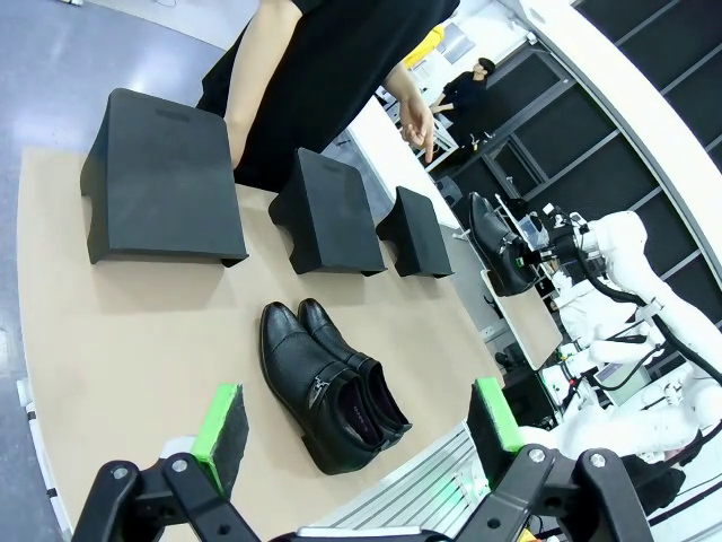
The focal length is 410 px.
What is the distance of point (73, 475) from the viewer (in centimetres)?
29.4

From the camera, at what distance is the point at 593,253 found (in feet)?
2.834

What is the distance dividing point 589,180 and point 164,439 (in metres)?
4.772

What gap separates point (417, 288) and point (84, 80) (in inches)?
77.80

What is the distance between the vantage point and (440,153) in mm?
4380

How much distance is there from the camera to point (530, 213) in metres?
4.416

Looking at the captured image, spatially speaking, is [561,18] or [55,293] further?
[561,18]

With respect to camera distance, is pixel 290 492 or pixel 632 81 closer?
pixel 290 492

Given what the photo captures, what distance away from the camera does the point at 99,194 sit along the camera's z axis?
0.433 m

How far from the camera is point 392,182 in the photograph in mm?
1461

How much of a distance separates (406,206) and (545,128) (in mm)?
4121

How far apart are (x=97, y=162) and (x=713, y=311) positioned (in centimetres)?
498.2

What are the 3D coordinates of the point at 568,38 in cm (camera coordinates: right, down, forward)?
(239.3, -274.5, 372.8)

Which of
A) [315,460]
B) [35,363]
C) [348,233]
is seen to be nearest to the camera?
[35,363]

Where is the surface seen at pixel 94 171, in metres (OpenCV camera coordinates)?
(-0.353, -0.141, 0.450)

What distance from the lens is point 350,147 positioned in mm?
1539

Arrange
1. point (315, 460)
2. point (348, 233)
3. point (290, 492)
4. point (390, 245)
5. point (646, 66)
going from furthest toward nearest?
point (646, 66)
point (390, 245)
point (348, 233)
point (315, 460)
point (290, 492)

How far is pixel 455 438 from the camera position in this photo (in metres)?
1.074

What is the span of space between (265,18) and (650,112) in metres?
4.421

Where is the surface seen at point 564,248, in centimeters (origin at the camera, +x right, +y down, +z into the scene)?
(48.9, -6.8, 89.6)

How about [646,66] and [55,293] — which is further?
[646,66]

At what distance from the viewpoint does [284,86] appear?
2.442ft

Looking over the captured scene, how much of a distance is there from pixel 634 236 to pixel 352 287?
0.653 m
